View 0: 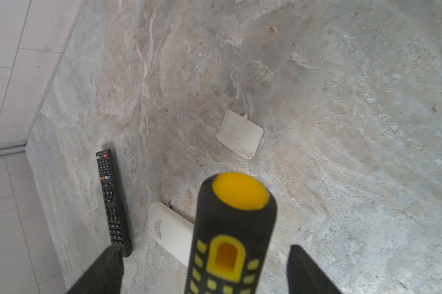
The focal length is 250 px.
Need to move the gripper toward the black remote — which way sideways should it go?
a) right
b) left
b
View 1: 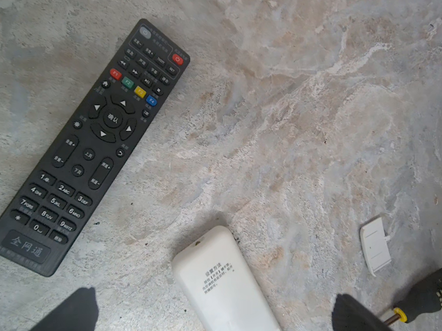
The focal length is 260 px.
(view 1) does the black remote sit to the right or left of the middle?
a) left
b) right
a
